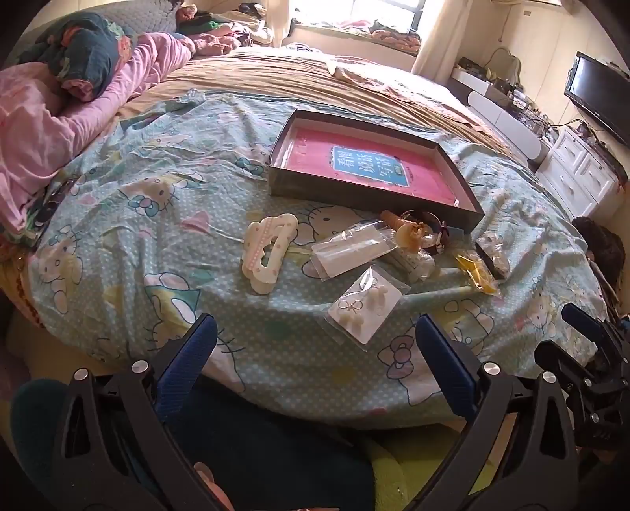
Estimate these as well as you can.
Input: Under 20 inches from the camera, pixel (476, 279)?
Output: yes
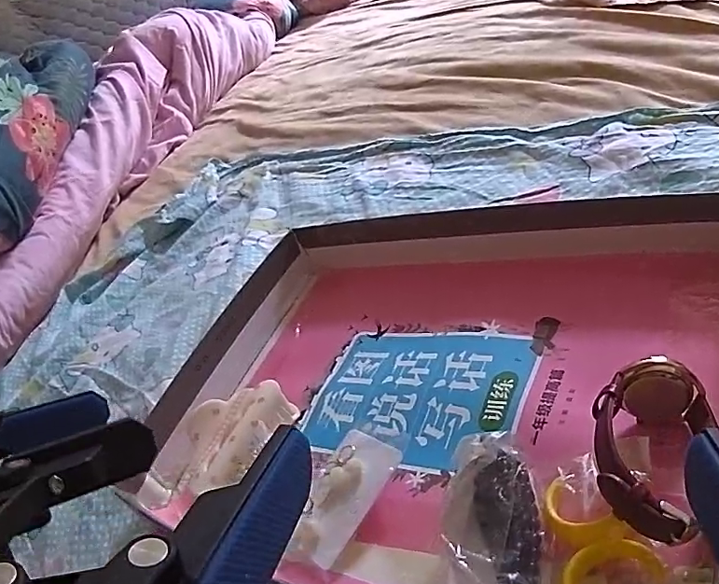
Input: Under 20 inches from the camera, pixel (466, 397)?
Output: yes
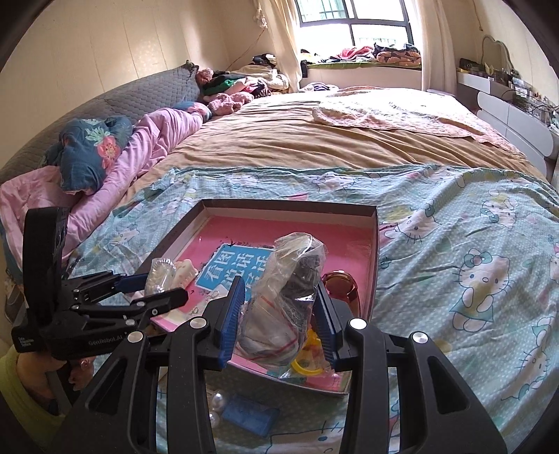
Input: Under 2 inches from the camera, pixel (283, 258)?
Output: no
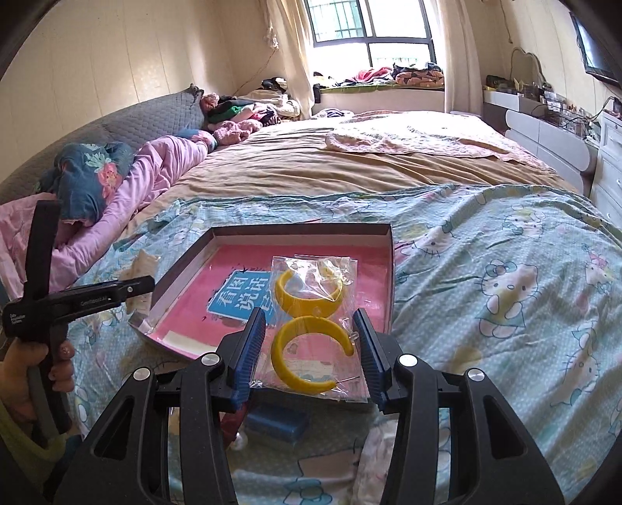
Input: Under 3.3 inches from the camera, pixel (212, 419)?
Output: yes
